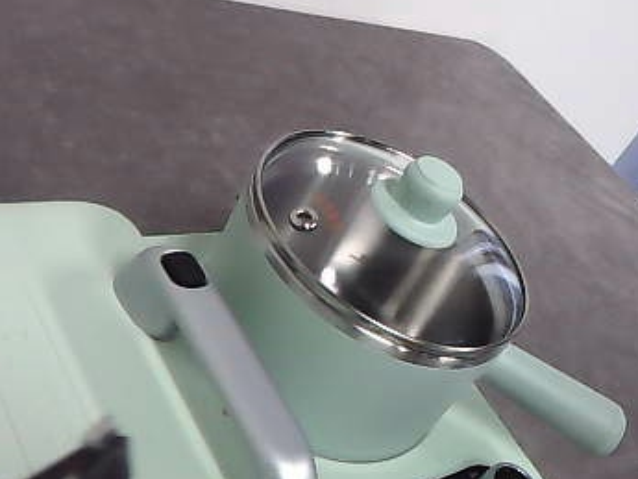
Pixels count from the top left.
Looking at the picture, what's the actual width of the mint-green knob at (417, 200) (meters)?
I'd put it at 0.041 meters.

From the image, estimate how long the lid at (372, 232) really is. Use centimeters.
About 15.2 centimeters.

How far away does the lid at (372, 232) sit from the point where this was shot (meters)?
I'd say 0.400 meters.

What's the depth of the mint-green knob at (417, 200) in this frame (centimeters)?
The depth is 40.2 centimeters.

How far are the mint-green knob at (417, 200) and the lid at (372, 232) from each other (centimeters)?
Approximately 2.6 centimeters.

